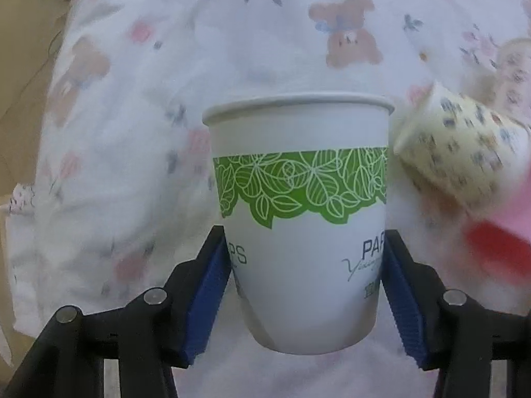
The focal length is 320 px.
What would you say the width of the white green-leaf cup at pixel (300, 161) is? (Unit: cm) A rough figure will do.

My estimate is 5 centimetres.

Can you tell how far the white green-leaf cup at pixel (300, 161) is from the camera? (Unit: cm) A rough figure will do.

Roughly 9 centimetres.

